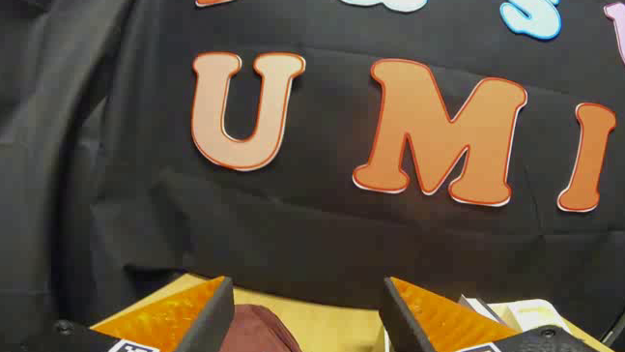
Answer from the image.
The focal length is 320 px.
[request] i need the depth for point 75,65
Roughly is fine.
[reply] 55 centimeters
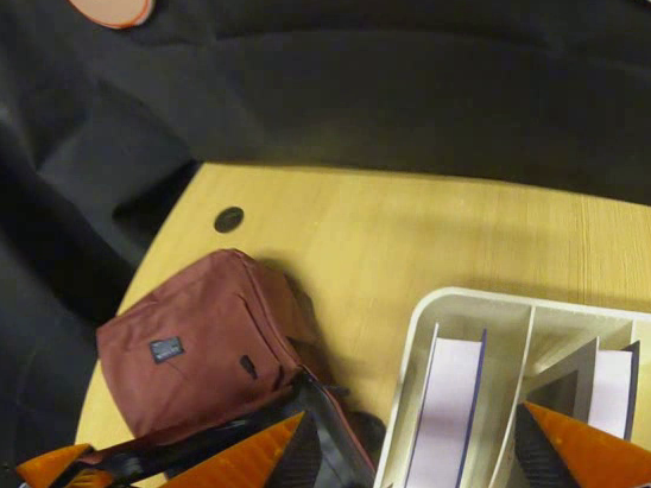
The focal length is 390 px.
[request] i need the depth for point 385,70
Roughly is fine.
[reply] 32 centimeters
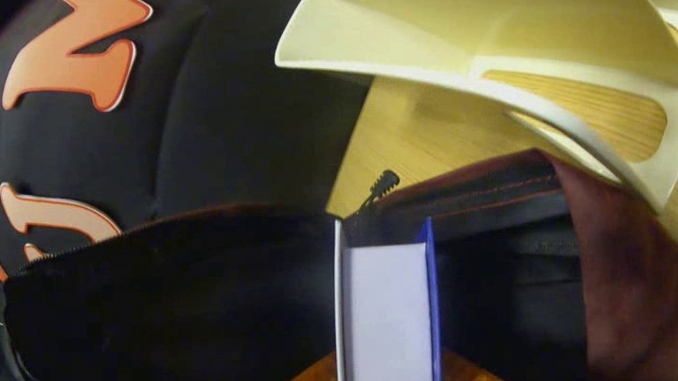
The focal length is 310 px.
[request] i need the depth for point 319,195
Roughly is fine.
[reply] 55 centimeters
